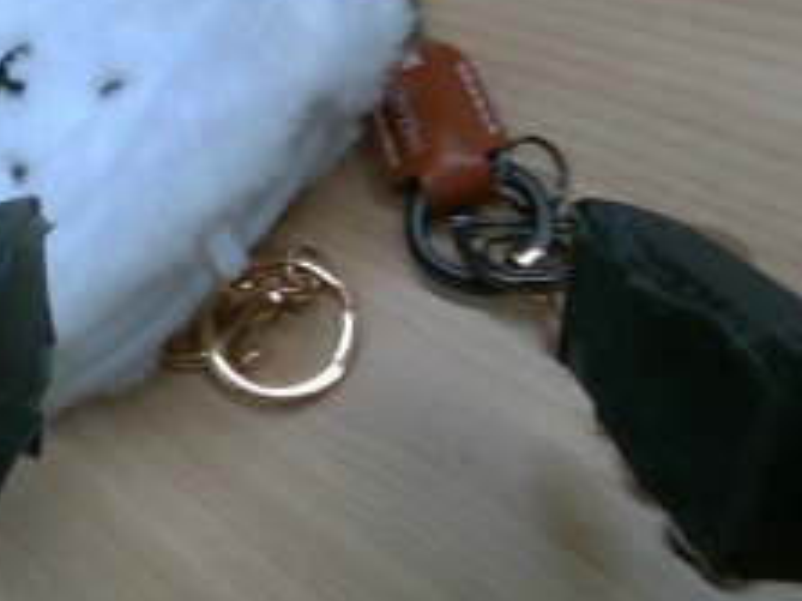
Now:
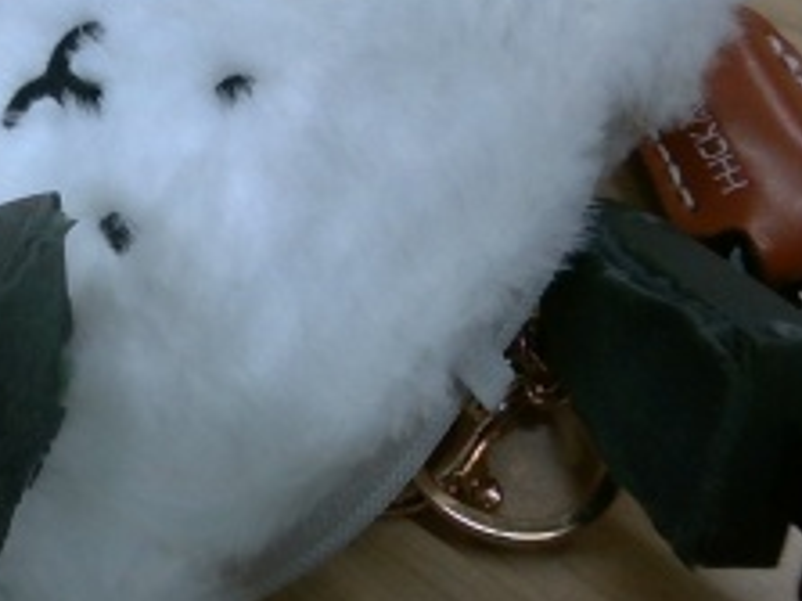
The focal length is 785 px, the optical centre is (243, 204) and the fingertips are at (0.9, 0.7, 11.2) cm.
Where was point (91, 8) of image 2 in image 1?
[26, 35]
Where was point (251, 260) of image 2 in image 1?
[94, 178]
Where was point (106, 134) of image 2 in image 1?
[23, 112]
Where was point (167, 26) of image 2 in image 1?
[72, 47]
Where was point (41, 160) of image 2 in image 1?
out of view
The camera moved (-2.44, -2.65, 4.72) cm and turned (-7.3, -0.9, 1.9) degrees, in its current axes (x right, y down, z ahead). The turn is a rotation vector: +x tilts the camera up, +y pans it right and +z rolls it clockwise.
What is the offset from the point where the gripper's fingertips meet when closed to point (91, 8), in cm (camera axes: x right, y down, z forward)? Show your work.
Same point in image 1: (26, 35)
Lens distortion: small
With the camera's turn undone = (26, 35) rotated by (7.3, 0.9, -1.9) degrees = (24, -65)
Disparity in y = -65 - 8 = -73 px
Pixels from centre = -65 - 204 = -269 px
Depth = (focal length · move down - pixels from centre · move ahead) / disparity = (785 · (-2.65) - (-269) · 4.72) / (-73) = (-2080.25 - (-1269.68)) / (-73) = -810.57 / (-73) = 11.1 cm
Right of the camera = (x - centre x) · depth / focal length = (91 - 243) · 11.1 / 785 = -2.1 cm
Down from the camera = (y - centre y) · depth / focal length = (8 - 204) · 11.1 / 785 = -2.8 cm
From the fingertips = (right, down, depth) - fingertips = (-2.1, -2.8, 11.1) - (0.9, 0.7, 11.2) = (-3.0, -3.5, -0.1) cm
Between the fingers? no
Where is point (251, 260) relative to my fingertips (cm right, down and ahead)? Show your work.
Same point in image 1: (94, 178)
Lens distortion: small
With the camera's turn undone = (94, 178) rotated by (7.3, 0.9, -1.9) degrees = (103, 82)
Disparity in y = 82 - 260 = -178 px
Pixels from centre = 82 - 204 = -122 px
Depth = (focal length · move down - pixels from centre · move ahead) / disparity = (785 · (-2.65) - (-122) · 4.72) / (-178) = (-2080.25 - (-575.84)) / (-178) = -1504.41 / (-178) = 8.5 cm
Right of the camera = (x - centre x) · depth / focal length = (251 - 243) · 8.5 / 785 = 0.1 cm
Down from the camera = (y - centre y) · depth / focal length = (260 - 204) · 8.5 / 785 = 0.6 cm
From the fingertips = (right, down, depth) - fingertips = (0.1, 0.6, 8.5) - (0.9, 0.7, 11.2) = (-0.8, -0.1, -2.7) cm
Between the fingers? maybe
